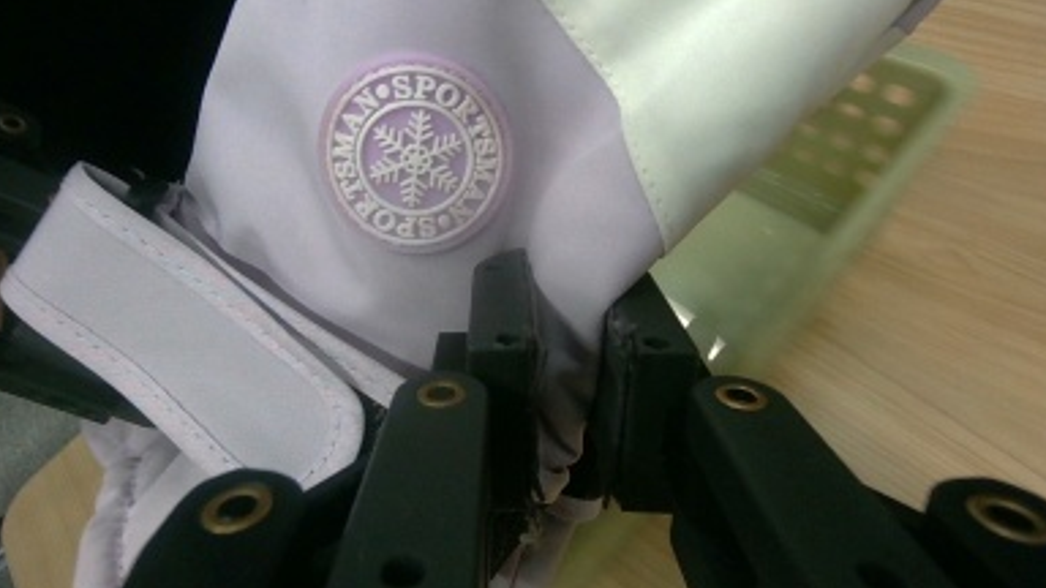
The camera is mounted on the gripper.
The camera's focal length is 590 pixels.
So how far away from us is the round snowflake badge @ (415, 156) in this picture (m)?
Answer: Maybe 0.089 m.
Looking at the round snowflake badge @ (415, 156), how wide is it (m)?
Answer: Close to 0.027 m.
